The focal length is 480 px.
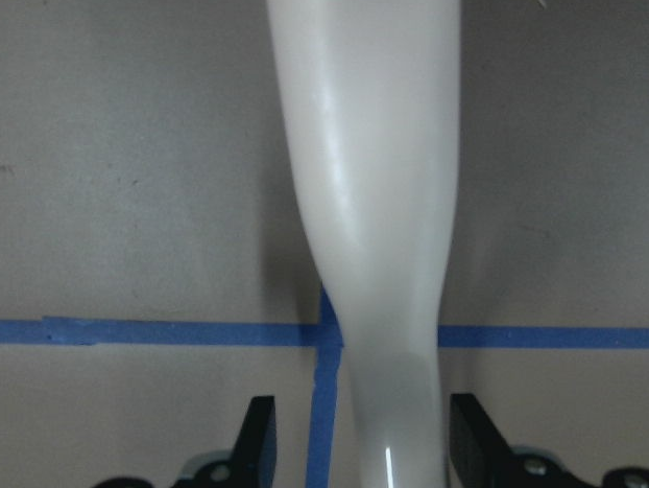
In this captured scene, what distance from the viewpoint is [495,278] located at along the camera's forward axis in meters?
0.178

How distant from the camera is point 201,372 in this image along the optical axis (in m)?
0.182

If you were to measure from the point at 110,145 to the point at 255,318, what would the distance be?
0.245 ft

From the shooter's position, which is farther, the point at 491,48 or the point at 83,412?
the point at 83,412

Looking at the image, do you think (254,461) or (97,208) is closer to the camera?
(254,461)

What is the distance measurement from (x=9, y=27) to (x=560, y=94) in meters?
0.167

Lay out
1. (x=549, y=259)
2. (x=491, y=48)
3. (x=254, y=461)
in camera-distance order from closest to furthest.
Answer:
(x=254, y=461)
(x=491, y=48)
(x=549, y=259)

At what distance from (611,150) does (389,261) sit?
0.099 m

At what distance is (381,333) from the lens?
5.11 inches

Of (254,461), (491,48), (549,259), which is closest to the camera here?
(254,461)

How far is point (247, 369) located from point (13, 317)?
8.3 cm

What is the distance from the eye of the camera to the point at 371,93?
0.359 ft

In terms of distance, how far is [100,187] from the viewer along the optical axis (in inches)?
6.05

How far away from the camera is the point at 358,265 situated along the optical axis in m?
0.123

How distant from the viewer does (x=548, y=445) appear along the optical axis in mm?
211

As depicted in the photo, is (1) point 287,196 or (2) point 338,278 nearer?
(2) point 338,278

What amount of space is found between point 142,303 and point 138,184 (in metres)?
0.043

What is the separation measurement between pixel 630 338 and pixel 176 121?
0.629ft

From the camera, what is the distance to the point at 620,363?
198mm

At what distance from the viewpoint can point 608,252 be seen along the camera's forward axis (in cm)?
17.9

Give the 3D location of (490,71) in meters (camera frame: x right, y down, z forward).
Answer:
(0.052, -0.054, 0.151)

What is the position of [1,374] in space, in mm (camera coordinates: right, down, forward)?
(-117, 47, 175)

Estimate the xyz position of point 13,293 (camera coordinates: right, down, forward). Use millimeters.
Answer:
(-105, 17, 164)
